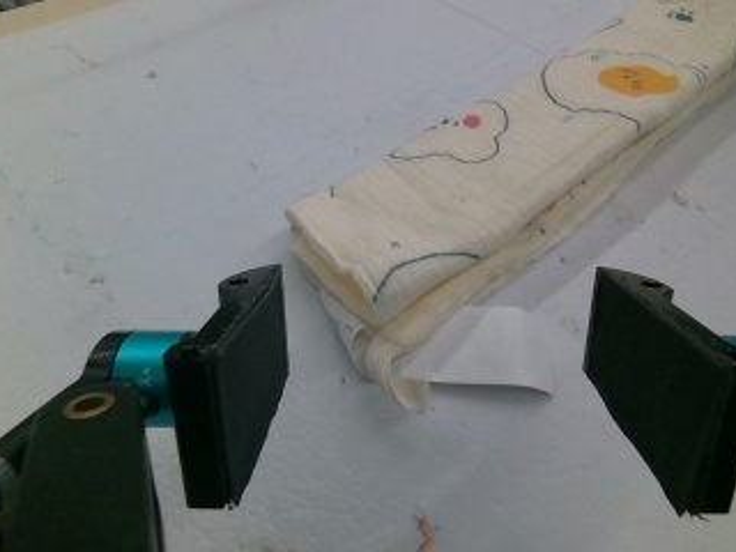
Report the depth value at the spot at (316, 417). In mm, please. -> 161
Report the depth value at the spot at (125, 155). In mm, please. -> 242
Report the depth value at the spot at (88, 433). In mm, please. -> 62
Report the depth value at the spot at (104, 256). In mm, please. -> 202
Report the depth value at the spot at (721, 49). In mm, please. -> 258
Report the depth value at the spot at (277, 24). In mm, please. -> 327
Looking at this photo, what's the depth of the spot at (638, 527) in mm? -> 139
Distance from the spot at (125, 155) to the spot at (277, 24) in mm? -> 149
